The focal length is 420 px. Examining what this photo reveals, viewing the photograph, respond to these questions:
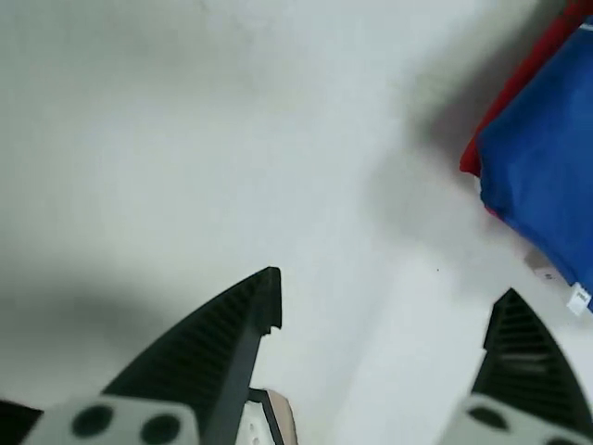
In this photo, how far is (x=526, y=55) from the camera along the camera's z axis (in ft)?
0.699

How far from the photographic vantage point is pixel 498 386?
83 millimetres

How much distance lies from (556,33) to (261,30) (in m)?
0.136

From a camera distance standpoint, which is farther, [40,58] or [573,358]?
[573,358]

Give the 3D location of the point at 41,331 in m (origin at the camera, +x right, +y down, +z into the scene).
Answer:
(-0.149, 0.068, 0.251)

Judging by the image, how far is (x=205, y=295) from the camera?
0.246 meters

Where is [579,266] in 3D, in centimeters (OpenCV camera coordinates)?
(12.8, 2.2, 18.8)

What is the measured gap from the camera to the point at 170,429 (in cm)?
7.2

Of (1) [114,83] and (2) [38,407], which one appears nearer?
(1) [114,83]

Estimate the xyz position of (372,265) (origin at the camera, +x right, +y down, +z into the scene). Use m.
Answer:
(0.046, 0.028, 0.243)

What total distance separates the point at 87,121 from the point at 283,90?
0.339 feet

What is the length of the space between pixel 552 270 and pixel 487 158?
0.114 metres

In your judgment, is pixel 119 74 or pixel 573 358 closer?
pixel 119 74

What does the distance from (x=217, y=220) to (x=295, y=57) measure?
95mm

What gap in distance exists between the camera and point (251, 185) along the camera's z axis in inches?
9.03

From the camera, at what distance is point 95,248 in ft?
0.781

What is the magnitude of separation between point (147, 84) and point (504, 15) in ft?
0.594

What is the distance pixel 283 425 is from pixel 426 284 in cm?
12.3

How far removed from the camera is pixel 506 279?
0.809 feet

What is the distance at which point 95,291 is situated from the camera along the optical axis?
24.5 cm

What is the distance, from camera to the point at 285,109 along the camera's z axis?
0.717ft
